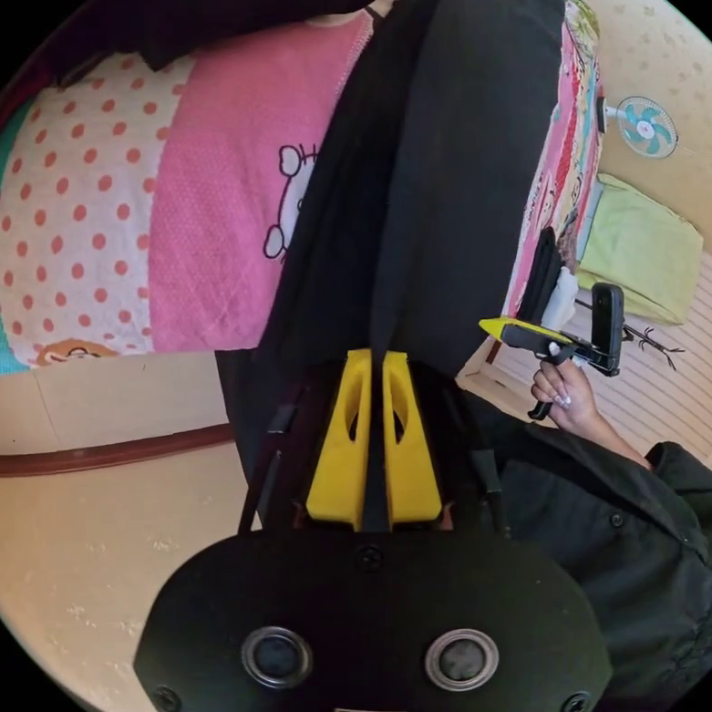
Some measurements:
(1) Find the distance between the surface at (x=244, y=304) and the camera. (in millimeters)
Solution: It's roughly 191 mm from the lens.
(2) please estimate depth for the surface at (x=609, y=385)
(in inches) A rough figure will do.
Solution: Close to 70 in.
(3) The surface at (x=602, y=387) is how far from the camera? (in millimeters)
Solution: The depth is 1855 mm.
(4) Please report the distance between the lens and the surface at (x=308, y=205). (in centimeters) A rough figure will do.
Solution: 17 cm, roughly.
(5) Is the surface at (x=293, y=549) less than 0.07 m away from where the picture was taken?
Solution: Yes.
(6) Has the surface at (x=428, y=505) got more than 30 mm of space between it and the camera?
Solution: Yes.
